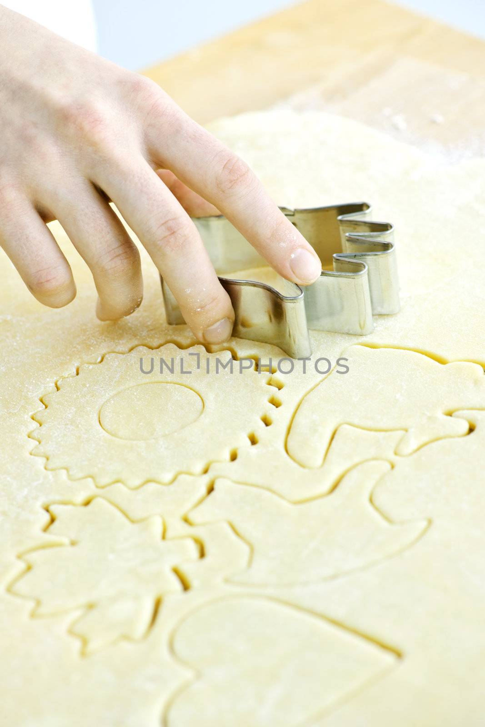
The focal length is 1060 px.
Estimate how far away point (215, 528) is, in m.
0.30
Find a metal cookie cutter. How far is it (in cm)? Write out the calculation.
Pixel: (316, 300)
Endpoints: (163, 298), (395, 265)
Size in pixels = sqrt((395 - 163)^2 + (298 - 265)^2) = 234 px
Physical size: about 8.1 cm
Distance = focal length * physical size / size in pixels = 1060 * 8.1 / 234 = 36.7 cm
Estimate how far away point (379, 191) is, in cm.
45.8
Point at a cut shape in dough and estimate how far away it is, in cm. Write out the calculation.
Pixel: (150, 416)
Endpoints: (30, 435), (275, 390)
Size in pixels = sqrt((275 - 30)^2 + (435 - 390)^2) = 249 px
Physical size: about 8.1 cm
Distance = focal length * physical size / size in pixels = 1060 * 8.1 / 249 = 34.5 cm
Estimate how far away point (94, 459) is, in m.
0.33
